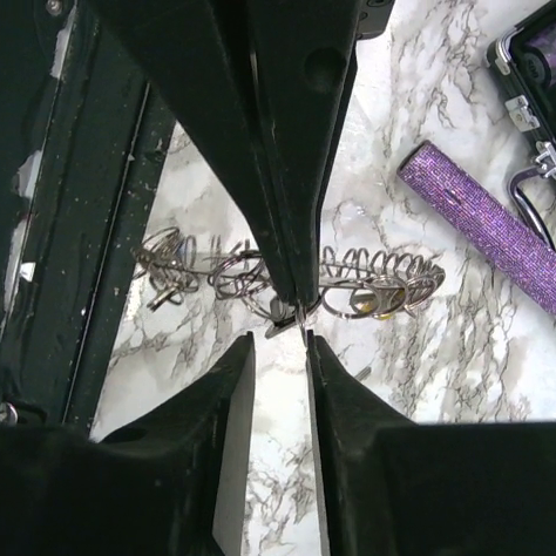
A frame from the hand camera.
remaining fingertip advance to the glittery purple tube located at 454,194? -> 20.3 centimetres
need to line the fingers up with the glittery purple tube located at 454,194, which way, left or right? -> right
